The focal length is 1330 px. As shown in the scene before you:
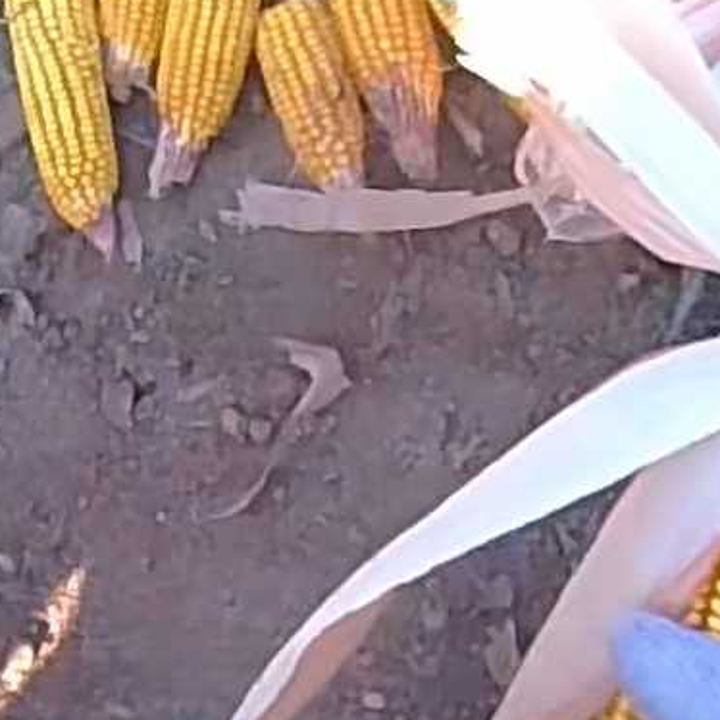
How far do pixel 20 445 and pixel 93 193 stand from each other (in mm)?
139

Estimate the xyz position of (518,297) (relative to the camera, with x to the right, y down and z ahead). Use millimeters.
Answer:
(82, -33, 698)

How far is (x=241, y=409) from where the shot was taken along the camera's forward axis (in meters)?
0.700

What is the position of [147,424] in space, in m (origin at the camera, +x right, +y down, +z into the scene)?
(-0.112, 0.033, 0.700)

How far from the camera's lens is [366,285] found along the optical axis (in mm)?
696

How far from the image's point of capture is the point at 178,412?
70.0 cm

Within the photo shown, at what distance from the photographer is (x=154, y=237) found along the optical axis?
0.701 m

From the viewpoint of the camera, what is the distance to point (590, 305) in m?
0.693

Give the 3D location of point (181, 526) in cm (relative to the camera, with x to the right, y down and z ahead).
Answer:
(-9.3, 8.6, 69.8)

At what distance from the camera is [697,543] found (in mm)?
356

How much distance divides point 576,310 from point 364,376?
0.114 metres

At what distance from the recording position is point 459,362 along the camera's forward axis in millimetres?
701

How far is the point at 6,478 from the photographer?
70.1 centimetres

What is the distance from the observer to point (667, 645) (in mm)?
350

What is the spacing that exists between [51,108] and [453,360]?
247 mm

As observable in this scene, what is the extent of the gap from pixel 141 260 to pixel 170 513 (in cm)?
13.2

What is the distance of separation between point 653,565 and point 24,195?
45.6 cm

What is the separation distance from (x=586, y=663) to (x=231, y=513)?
0.335 meters
